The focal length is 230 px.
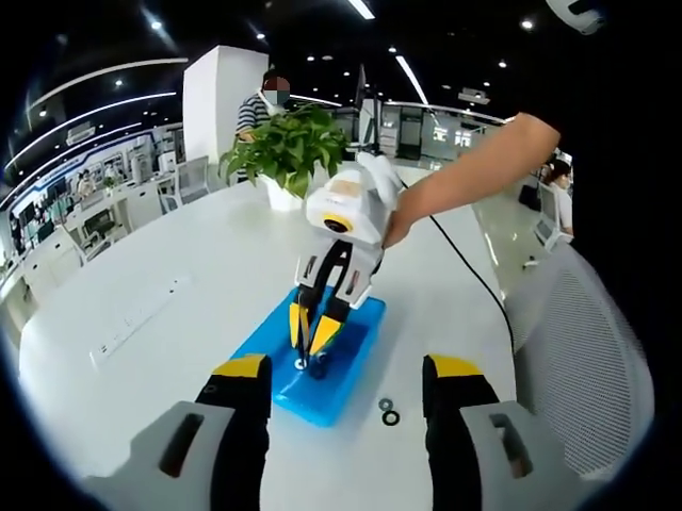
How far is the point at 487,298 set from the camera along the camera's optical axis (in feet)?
1.146

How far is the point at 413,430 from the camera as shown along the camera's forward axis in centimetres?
17.5

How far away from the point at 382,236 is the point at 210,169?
311.3 centimetres

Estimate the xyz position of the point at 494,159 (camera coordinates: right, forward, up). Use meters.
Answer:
(0.188, 0.218, 0.122)

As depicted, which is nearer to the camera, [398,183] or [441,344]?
[398,183]

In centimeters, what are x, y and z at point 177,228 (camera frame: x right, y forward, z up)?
(-57.9, 61.5, 9.7)

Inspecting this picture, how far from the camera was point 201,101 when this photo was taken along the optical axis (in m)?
2.164

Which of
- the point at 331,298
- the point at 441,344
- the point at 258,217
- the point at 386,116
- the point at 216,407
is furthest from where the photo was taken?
the point at 386,116

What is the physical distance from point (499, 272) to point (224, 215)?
2.151 meters

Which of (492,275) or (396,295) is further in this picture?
(492,275)

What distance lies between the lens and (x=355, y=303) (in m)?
0.220

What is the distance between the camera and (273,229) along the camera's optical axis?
58.6cm

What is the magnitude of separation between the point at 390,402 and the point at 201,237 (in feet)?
1.991

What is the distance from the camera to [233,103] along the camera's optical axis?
2.349m

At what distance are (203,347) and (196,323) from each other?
0.056 metres

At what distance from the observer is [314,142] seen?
1.877 ft

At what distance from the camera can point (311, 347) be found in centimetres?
21.5

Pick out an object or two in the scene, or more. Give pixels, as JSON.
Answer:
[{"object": "mesh chair", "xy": [582, 350]}]
